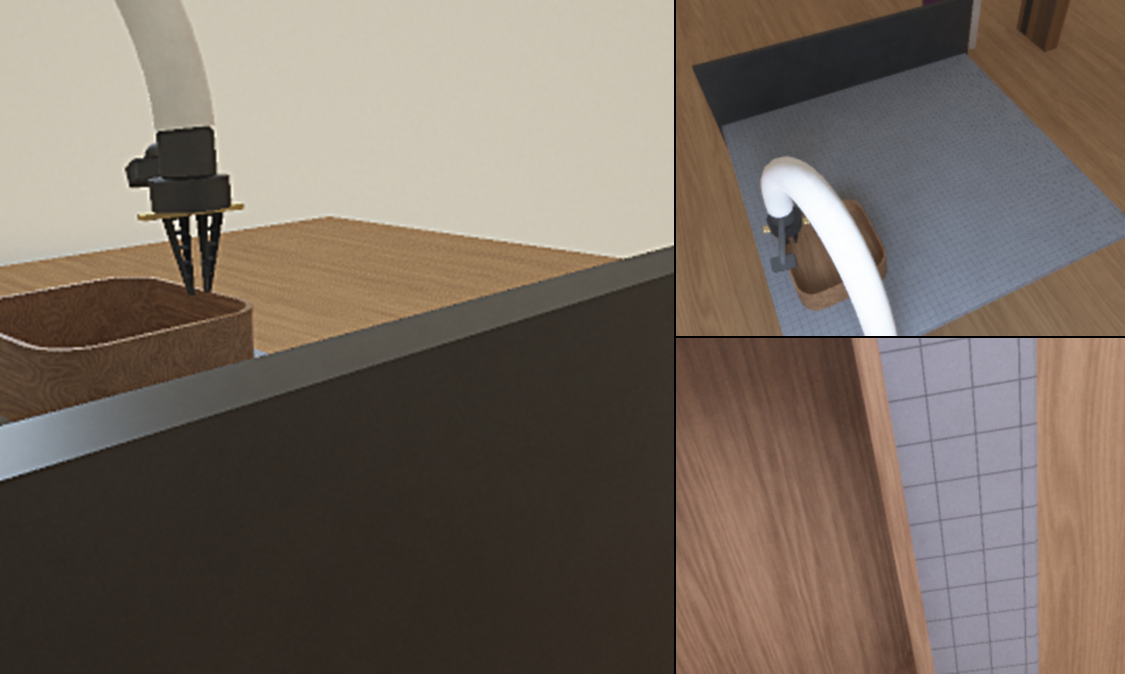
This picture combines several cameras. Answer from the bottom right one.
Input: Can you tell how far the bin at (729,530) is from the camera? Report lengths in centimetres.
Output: ~18.5 centimeters.
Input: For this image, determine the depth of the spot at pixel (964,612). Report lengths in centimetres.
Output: ~21.3 centimeters.
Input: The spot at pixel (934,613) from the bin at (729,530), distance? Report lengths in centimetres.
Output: ~10.6 centimeters.
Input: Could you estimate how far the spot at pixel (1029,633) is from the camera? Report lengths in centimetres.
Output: ~22.0 centimeters.
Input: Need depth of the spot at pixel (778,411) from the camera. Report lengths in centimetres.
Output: ~16.6 centimeters.
